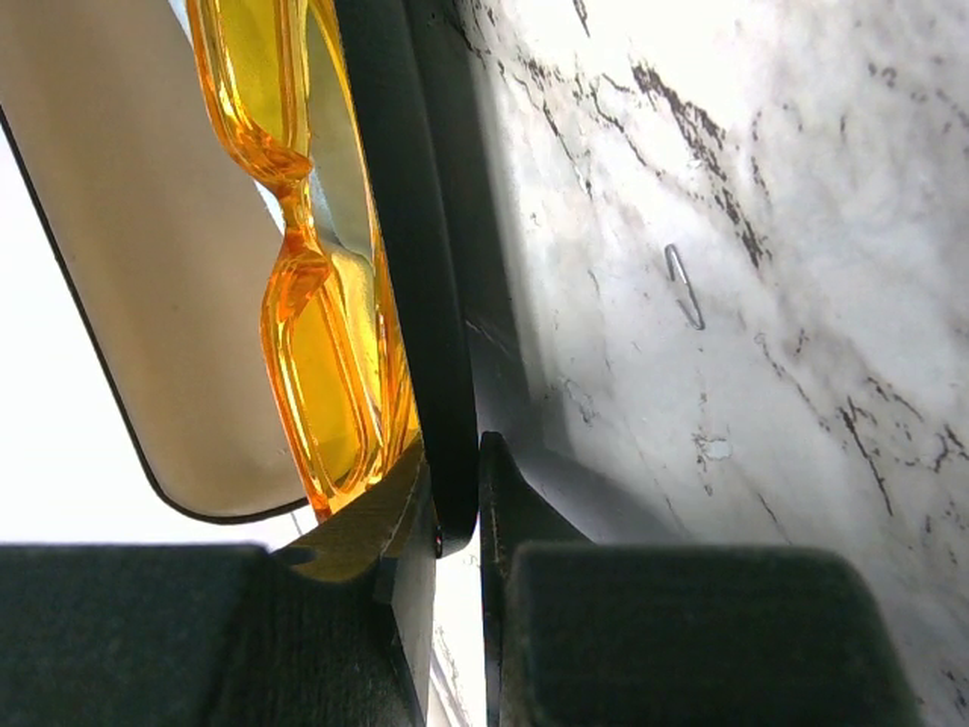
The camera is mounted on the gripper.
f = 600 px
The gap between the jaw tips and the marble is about 10.3cm.
